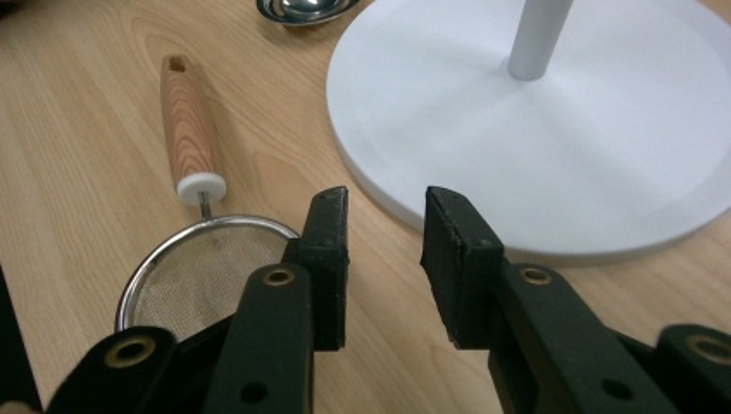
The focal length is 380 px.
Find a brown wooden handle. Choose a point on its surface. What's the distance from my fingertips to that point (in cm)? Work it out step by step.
Where the fingertips would meet: pixel (394, 228), depth ~ 11.2 cm
Brown wooden handle: pixel (193, 157), depth ~ 16.5 cm
Forward = object depth - fingertip depth = 16.5 - 11.2 = 5.3 cm
Right of the fingertips ~ -8.4 cm
Down from the fingertips ~ -2.8 cm
Distance = sqrt(forward**2 + right**2 + down**2) = sqrt(5.3**2 + (-8.4)**2 + (-2.8)**2) = 10.3 cm
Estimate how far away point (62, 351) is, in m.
0.153
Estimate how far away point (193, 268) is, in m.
0.166
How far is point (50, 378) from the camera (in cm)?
14.8
